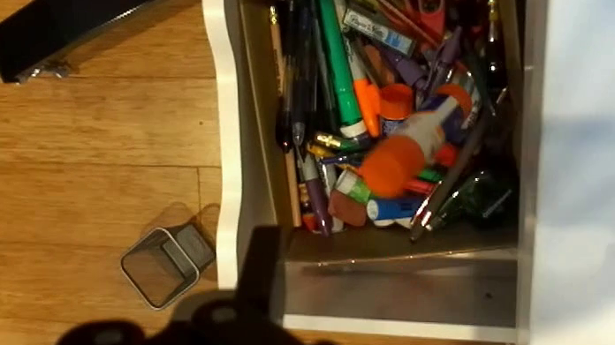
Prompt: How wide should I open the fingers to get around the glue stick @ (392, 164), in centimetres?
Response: 3.7

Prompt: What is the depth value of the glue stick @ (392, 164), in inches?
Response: 21.4

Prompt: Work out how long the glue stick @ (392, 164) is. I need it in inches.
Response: 4.4

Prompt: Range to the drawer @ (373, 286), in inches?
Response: 22.9

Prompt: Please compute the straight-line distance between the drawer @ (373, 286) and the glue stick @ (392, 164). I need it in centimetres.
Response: 11.6

